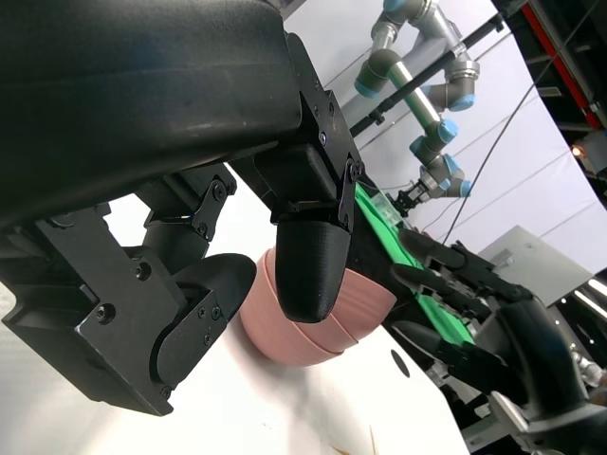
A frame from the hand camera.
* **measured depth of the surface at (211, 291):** 4.5 in
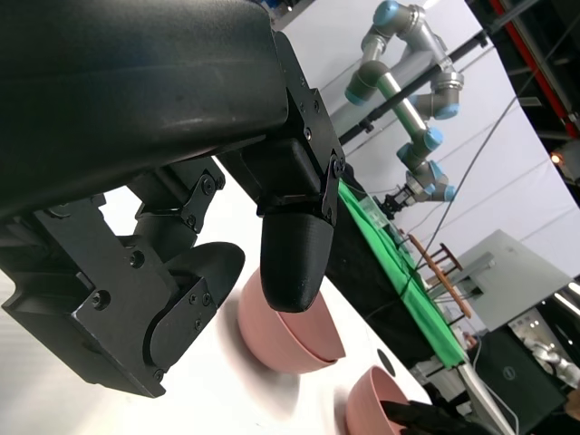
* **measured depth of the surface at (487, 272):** 66.6 in
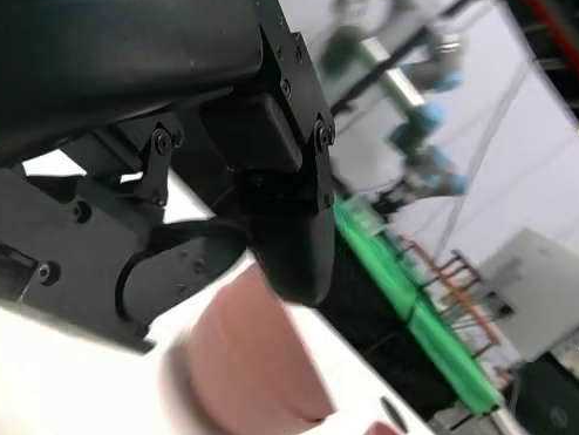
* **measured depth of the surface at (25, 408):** 8.3 in
